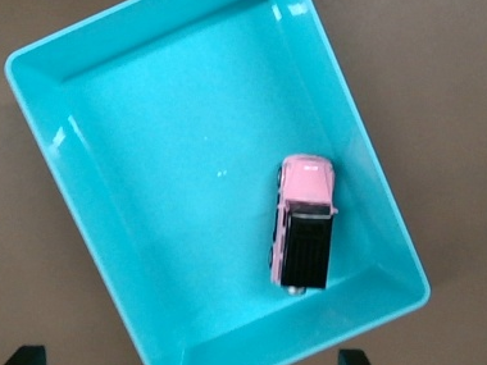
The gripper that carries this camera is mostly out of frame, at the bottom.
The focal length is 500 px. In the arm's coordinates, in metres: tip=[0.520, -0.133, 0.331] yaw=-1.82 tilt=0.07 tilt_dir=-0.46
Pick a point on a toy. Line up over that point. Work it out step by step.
Toy: pixel (305, 210)
Where the gripper would land: (211, 222)
Offset right in the image: about 0.088 m
Offset up in the image: about 0.016 m
Image right, in the arm's axes = (cos(yaw), sin(yaw)) = (cos(-1.82), sin(-1.82)) = (-0.247, -0.969)
Image up, in the arm's axes = (-sin(yaw), cos(yaw)) = (0.969, -0.247)
Move = offset right * image right + offset up * image up = 0.088 * (-0.247, -0.969) + 0.016 * (0.969, -0.247) = (-0.006, -0.089) m
Target = tip + move = (0.520, -0.133) + (-0.006, -0.089) = (0.514, -0.222) m
Length of the move = sqrt((-0.006)^2 + (-0.089)^2) = 0.089 m
Lined up already (within 0.02 m)? 0.089 >= 0.02, so no
